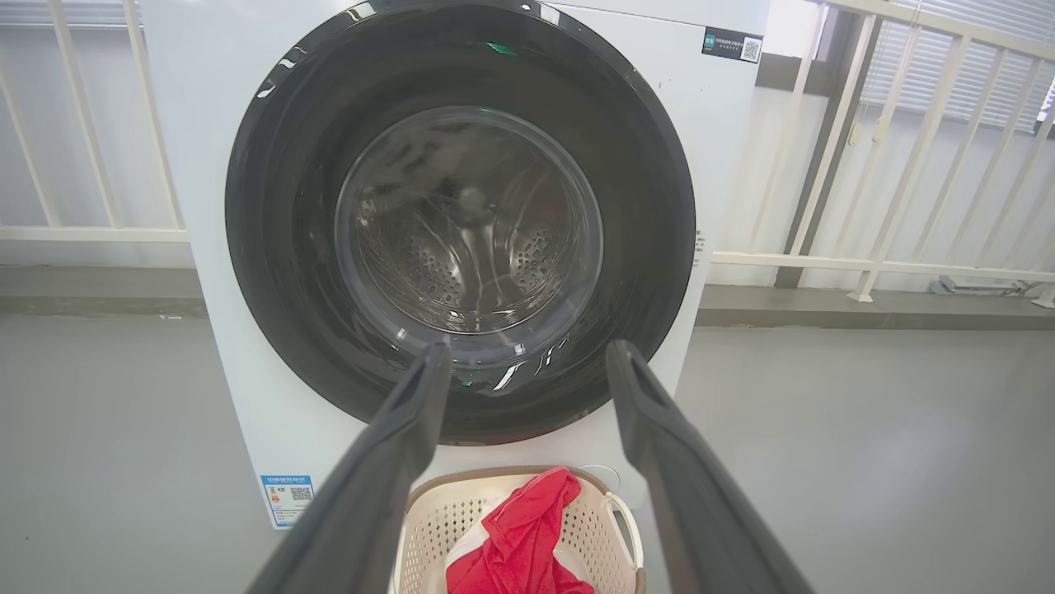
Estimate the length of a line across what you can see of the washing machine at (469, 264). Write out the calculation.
Actual size ≈ 57.6 cm
Opposite edges: (196, 264), (707, 264)
Apparent size = 707 − 196 = 511 px
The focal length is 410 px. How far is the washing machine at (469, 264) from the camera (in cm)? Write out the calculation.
Depth = focal length × actual size ÷ apparent size = 410 × 57.6 ÷ 511 = 46.2 cm
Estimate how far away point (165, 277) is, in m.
1.233
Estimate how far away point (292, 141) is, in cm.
36.5
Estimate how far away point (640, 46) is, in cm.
39.6
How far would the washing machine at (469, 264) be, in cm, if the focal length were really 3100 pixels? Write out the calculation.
Depth = focal length × actual size ÷ apparent size = 3100 × 57.6 ÷ 511 = 349.4 cm
